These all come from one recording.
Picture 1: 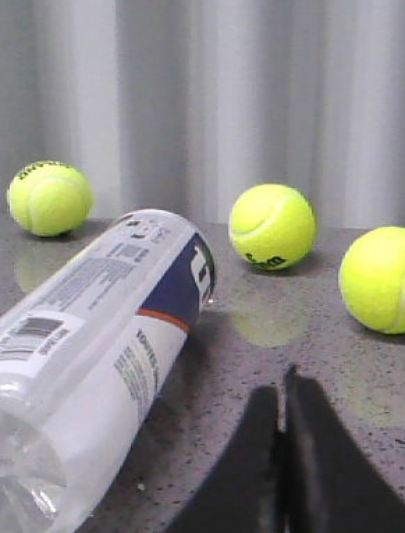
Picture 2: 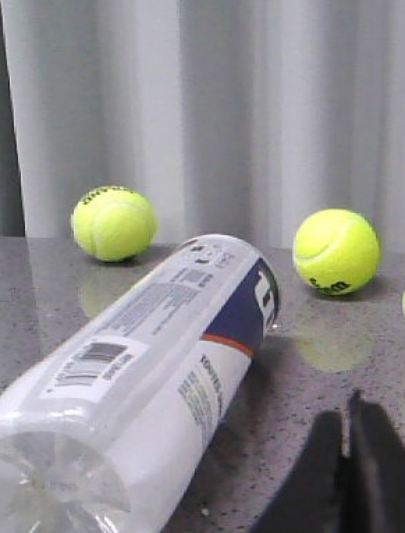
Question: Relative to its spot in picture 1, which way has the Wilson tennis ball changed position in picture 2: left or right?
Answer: Right.

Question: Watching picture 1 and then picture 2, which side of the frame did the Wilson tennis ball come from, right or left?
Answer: Left.

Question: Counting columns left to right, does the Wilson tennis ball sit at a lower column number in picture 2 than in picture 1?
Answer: No.

